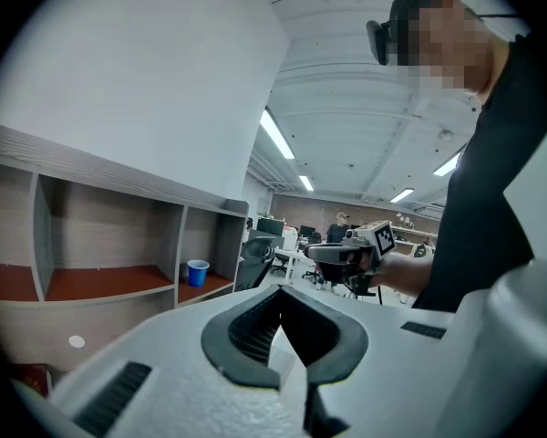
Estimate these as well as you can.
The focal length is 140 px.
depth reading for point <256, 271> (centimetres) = 103
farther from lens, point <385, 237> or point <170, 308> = point <170, 308>
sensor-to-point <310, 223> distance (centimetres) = 482
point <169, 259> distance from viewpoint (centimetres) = 31
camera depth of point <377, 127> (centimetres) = 151
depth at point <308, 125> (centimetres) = 197
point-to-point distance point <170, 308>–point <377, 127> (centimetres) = 273
